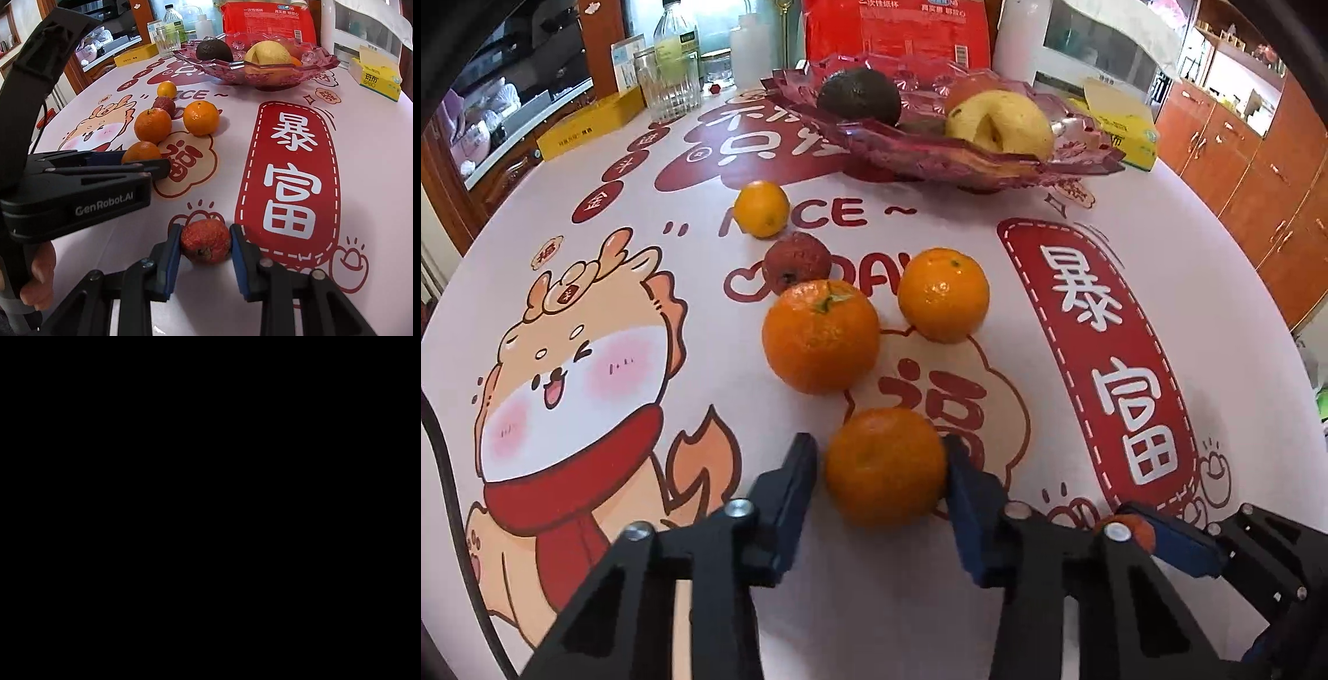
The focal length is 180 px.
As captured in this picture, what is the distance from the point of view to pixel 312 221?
119 millimetres

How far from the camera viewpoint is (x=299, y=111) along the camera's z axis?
21.0cm

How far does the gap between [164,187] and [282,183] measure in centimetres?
10.8

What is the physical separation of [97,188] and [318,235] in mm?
148

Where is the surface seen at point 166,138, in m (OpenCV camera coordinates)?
(-0.047, -0.036, 0.208)

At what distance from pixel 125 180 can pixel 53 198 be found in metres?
0.039

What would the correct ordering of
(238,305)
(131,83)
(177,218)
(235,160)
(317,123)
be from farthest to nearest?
(131,83), (317,123), (235,160), (177,218), (238,305)

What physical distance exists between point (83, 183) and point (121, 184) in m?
0.020

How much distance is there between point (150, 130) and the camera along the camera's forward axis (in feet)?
0.601

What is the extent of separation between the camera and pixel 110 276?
6.3cm

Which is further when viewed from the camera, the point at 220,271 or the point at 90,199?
the point at 220,271

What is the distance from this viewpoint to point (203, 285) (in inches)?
4.08

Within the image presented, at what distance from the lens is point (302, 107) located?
21.5 centimetres

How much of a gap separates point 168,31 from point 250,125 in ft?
1.902

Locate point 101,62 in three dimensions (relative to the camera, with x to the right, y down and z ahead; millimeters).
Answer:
(-889, -936, 1145)

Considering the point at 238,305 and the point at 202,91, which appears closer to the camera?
the point at 238,305

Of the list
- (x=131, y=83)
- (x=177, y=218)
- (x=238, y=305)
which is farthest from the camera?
(x=131, y=83)

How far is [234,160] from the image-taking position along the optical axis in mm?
171

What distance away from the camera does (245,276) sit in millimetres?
67

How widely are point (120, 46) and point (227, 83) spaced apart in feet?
5.496

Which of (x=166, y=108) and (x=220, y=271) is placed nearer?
(x=220, y=271)

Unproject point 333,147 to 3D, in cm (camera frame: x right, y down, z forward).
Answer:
(14.3, -2.7, 16.3)

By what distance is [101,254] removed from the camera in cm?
12.6
